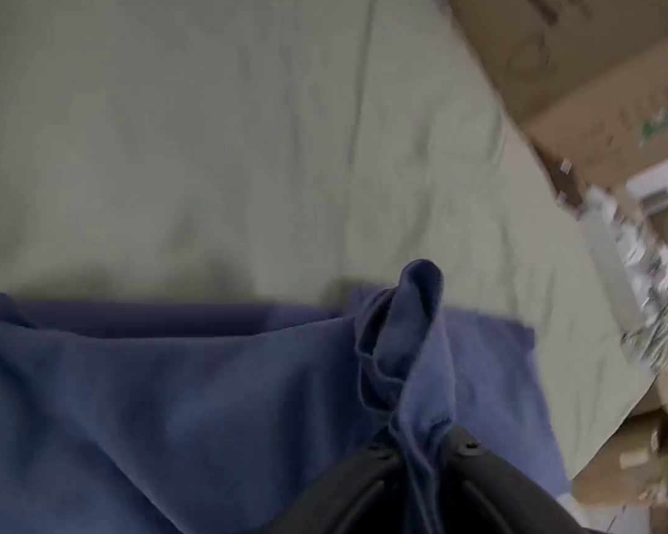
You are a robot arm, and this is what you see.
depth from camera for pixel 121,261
It's 0.174 m away.
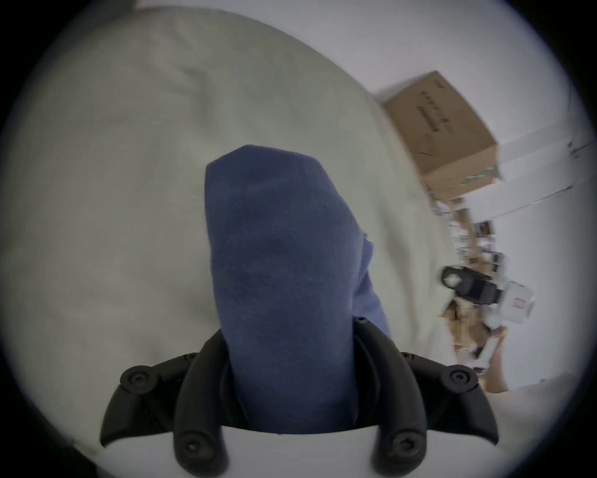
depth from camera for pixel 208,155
It's 0.135 m away.
